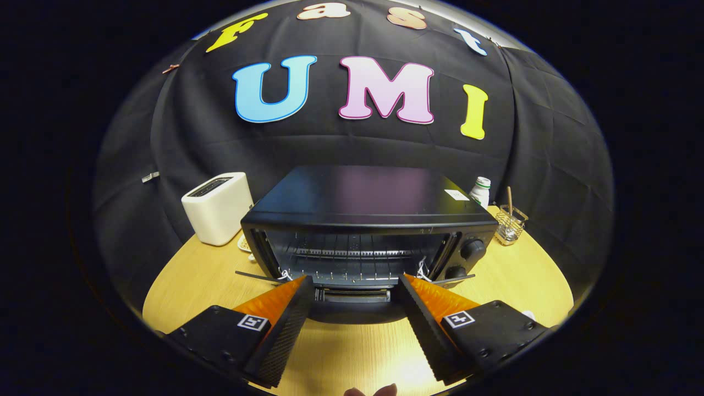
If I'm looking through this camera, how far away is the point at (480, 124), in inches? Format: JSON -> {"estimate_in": 23.9}
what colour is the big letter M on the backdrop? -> pinkish purple
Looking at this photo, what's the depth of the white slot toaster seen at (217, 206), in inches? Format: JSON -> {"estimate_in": 13.0}
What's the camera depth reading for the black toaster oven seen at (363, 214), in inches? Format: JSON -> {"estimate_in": 7.6}
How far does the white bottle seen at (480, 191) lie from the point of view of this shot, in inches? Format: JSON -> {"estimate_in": 14.4}
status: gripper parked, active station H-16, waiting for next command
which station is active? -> H-16
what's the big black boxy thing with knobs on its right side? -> It's a toaster oven with its door open.
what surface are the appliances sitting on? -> a light wood table
